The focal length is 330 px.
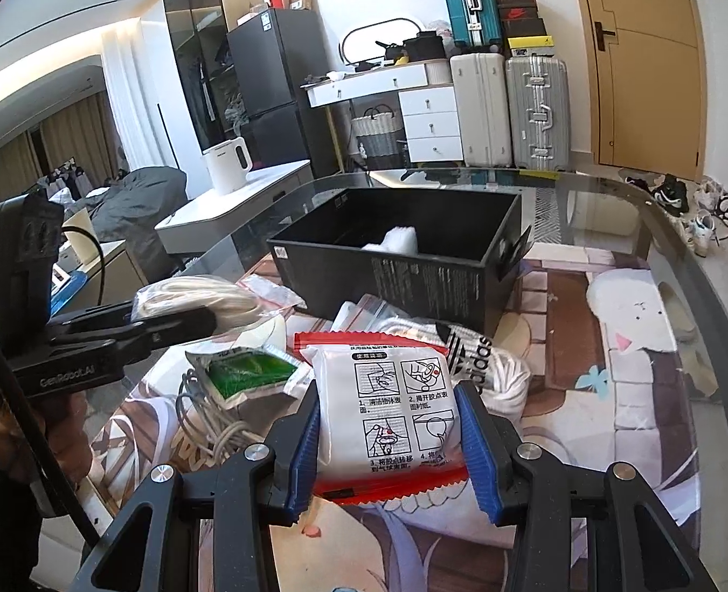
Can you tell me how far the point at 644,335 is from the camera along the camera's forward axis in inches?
7.10

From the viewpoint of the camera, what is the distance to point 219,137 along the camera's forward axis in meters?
2.525

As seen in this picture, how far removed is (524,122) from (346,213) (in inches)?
66.75

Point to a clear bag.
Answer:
[247,372]

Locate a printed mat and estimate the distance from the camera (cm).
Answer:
[640, 383], 15.3 cm

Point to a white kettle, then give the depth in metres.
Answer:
(228, 164), 1.253 metres

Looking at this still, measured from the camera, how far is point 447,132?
1769mm

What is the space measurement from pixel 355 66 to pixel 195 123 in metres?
1.695

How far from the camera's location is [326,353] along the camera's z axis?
0.115 m

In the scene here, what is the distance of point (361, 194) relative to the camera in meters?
0.323

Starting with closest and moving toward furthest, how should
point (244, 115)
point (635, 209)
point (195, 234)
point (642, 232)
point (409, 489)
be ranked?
1. point (409, 489)
2. point (642, 232)
3. point (635, 209)
4. point (195, 234)
5. point (244, 115)

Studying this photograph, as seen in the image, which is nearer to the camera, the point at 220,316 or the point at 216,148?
the point at 220,316

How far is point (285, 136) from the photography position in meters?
2.198

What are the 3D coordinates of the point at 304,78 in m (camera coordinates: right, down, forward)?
(-0.461, -1.553, 1.978)

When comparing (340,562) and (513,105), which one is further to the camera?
(513,105)

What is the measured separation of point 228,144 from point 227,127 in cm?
160.3

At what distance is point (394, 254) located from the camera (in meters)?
0.196

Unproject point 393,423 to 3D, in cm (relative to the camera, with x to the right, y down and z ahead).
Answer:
(0.9, 4.0, 9.9)

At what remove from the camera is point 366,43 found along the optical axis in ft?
6.114

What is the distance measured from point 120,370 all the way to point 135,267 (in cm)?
72.3
